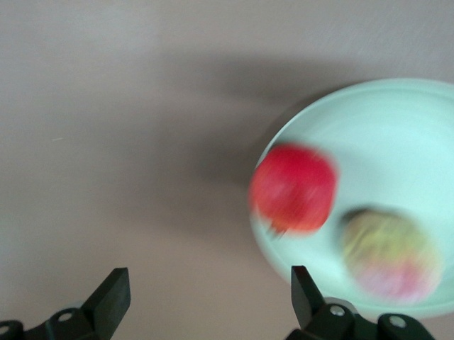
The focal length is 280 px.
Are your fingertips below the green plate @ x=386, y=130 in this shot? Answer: Yes.
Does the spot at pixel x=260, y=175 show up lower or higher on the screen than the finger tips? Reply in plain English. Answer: The spot at pixel x=260, y=175 is higher in the photo.
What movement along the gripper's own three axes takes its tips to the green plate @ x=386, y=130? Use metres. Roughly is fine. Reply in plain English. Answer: To get to the green plate: 0.15m right, 0.09m up and 0.08m forward.
